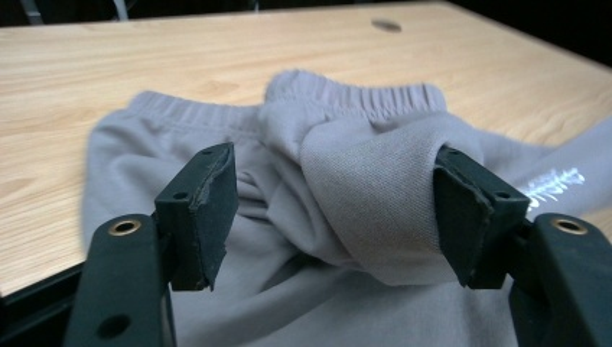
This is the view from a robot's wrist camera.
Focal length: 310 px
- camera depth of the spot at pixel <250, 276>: 6 inches
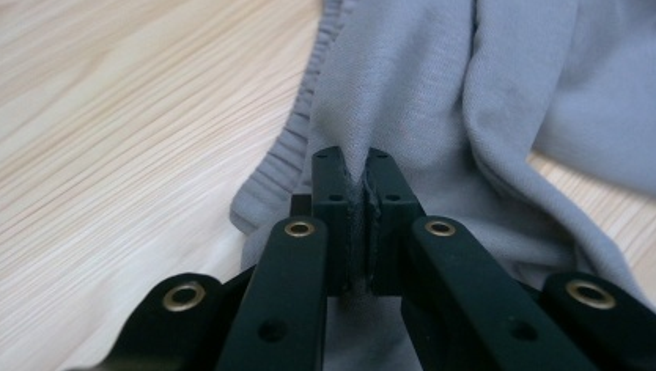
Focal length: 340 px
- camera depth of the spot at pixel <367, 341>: 4 inches
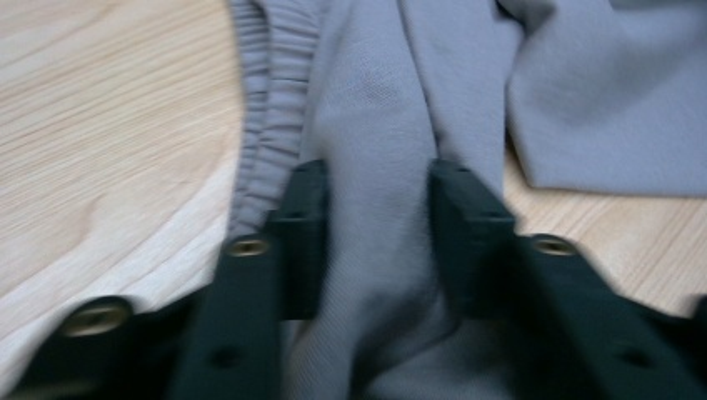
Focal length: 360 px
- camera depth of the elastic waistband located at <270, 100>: 5 inches
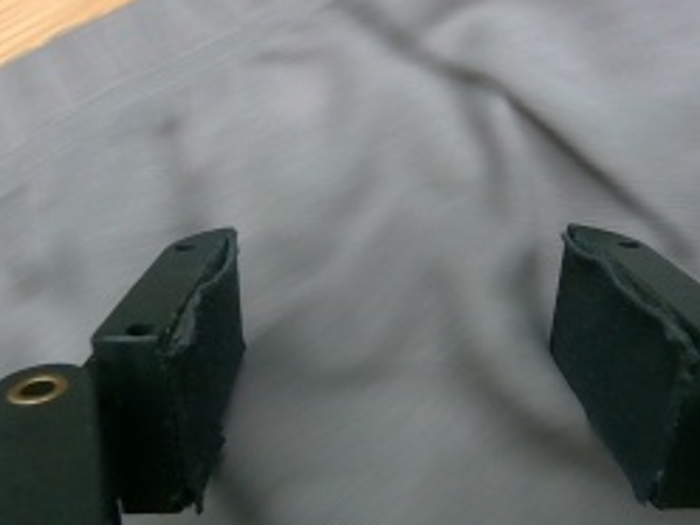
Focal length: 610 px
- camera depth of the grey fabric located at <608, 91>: 6 inches
